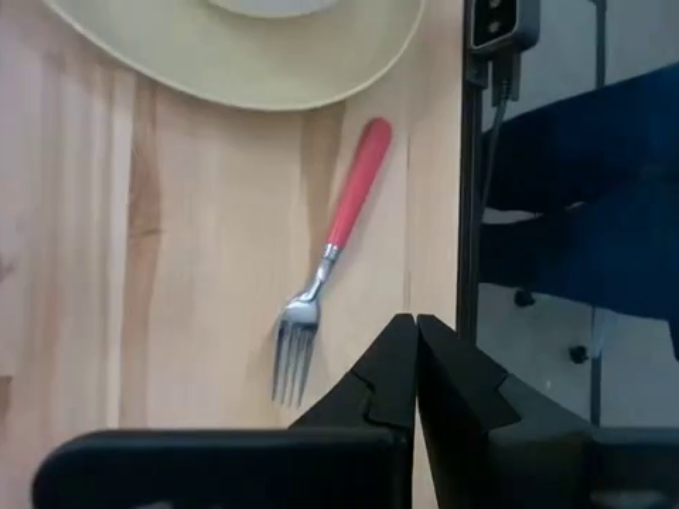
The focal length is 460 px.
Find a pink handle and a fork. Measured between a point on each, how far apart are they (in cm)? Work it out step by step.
Pink handle: at (375, 135), depth ~ 31.0 cm
Fork: at (297, 320), depth ~ 28.7 cm
Offset in the image plane ~ 13.1 cm
Depth offset = 31.0 - 28.7 = 2.3 cm
Total distance = sqrt(offset in the image plane**2 + depth offset**2) = sqrt(13.1**2 + 2.3**2) = 13.3 cm
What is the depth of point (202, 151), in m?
0.26
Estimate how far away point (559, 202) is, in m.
0.72
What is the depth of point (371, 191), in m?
0.32
